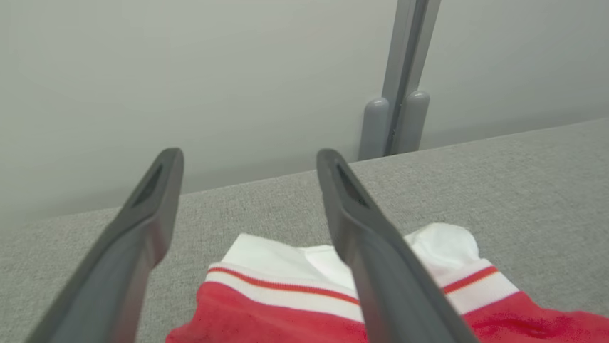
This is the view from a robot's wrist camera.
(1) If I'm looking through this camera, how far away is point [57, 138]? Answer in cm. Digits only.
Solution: 48.0
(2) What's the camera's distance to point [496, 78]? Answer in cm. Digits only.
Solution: 58.8
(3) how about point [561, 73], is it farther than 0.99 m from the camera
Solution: no
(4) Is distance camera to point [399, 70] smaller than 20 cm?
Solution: no
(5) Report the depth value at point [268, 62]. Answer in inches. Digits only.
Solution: 18.7
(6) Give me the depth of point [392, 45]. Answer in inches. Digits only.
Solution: 19.7
